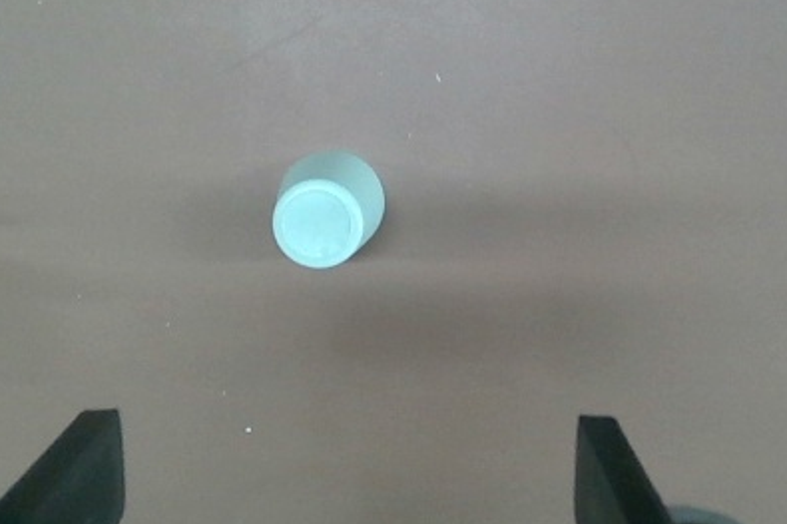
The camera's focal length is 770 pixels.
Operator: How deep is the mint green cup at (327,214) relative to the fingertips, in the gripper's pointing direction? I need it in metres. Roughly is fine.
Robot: 0.31
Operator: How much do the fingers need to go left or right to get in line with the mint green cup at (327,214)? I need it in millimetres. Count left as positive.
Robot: 36
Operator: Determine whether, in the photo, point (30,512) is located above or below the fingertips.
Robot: below
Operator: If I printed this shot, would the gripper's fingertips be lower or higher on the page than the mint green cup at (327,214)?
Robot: lower
